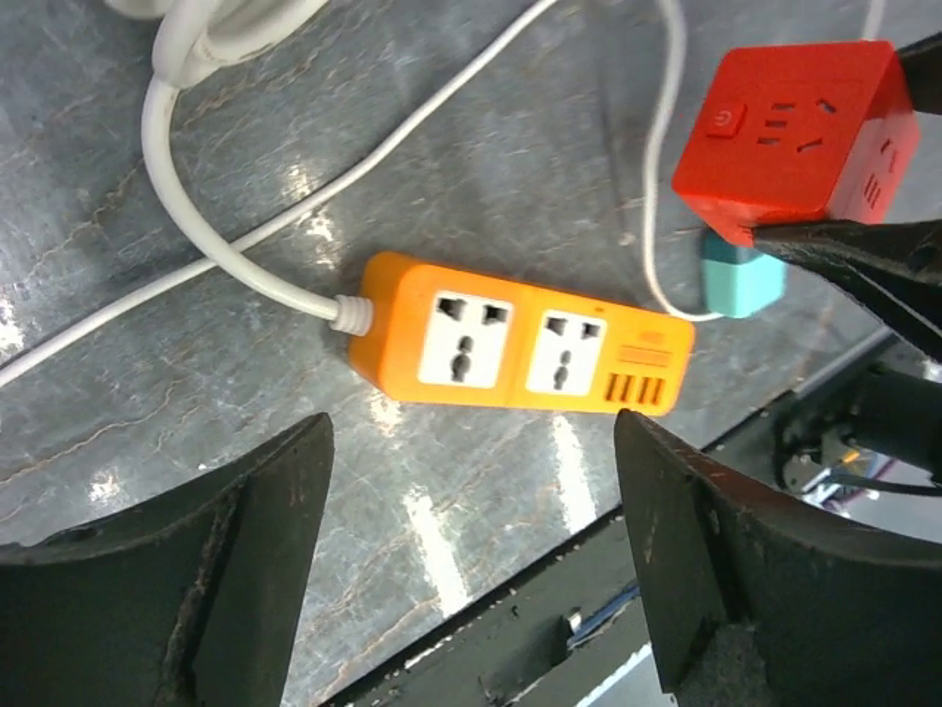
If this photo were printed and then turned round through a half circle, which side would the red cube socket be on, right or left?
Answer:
left
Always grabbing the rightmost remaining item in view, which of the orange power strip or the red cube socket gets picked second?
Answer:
the orange power strip
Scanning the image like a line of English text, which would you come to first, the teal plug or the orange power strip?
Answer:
the orange power strip
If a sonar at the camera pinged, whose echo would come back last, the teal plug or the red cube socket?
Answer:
the teal plug
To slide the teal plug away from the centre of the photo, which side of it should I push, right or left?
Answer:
left
